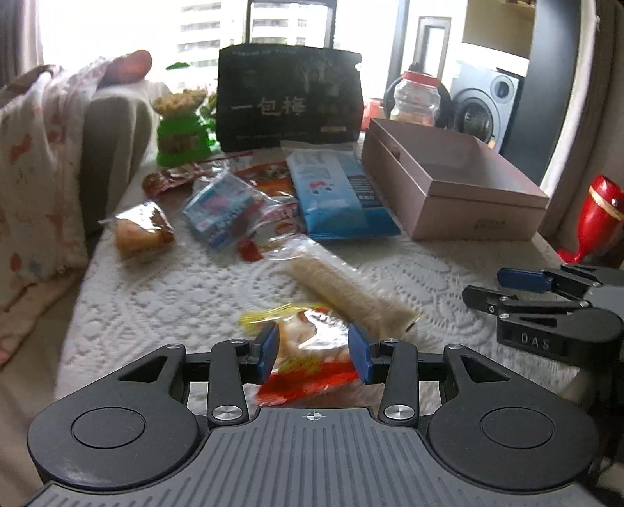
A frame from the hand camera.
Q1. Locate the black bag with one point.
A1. (x=288, y=97)

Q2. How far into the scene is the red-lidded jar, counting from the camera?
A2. Maybe 415mm.

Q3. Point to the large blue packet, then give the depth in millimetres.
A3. (x=339, y=194), 274mm

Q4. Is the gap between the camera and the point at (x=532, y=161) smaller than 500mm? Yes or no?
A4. No

